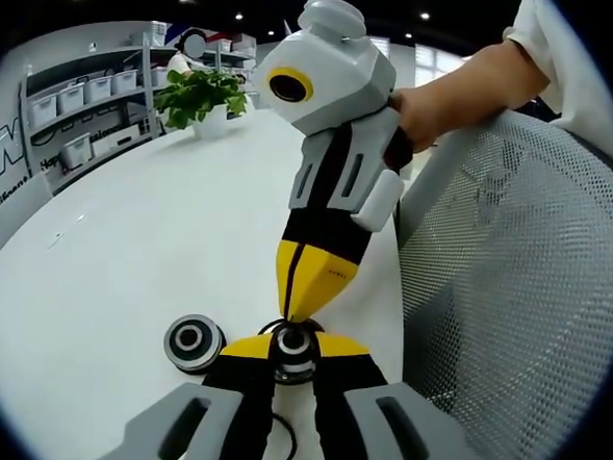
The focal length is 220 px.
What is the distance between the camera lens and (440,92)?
0.464 feet

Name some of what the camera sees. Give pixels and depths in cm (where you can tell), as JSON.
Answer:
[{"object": "tabletop", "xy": [122, 251], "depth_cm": 20.7}, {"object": "metal wheel", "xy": [295, 358], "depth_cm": 11.2}, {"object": "potted plant", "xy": [199, 94], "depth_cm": 59.3}, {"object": "rubber ring", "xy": [272, 327]}]

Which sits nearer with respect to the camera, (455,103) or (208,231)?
(455,103)

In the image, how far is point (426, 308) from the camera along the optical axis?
18.2cm

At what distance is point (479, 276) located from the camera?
141 millimetres

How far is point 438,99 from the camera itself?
0.141 meters

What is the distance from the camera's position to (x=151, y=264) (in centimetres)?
19.3

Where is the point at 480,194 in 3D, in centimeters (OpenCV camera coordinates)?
(17.2, -3.6, 16.5)

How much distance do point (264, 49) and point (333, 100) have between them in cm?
630.4

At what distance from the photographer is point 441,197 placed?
0.224 m

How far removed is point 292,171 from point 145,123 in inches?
109.16

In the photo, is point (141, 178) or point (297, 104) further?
point (141, 178)

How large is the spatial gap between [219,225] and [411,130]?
0.746 feet

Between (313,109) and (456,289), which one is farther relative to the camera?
(456,289)

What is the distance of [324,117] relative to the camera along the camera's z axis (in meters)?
0.126

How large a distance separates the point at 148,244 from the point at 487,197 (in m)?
0.376

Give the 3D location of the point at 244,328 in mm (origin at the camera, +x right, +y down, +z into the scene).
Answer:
(-46, 72, 146)

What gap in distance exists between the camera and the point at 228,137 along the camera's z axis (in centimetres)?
69.9
